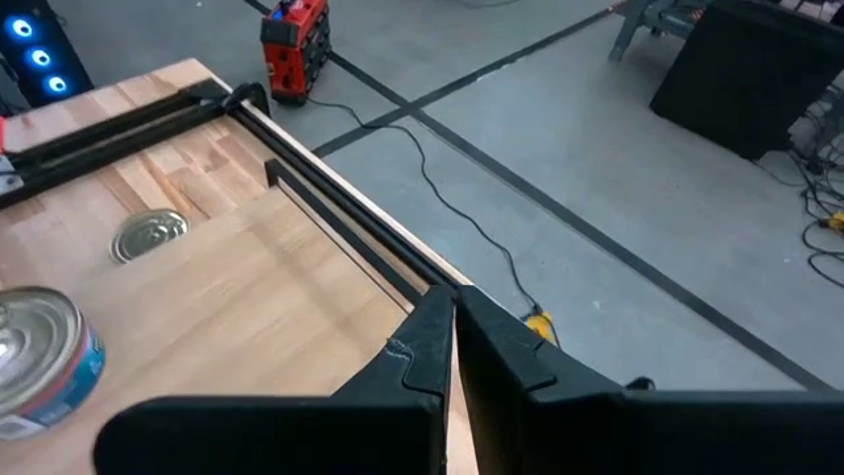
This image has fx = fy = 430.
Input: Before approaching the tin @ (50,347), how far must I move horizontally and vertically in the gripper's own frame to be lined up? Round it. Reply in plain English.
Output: Move 0.23 m left and 0.10 m down.
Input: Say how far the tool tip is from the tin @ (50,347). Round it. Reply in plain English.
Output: That's about 0.28 m.
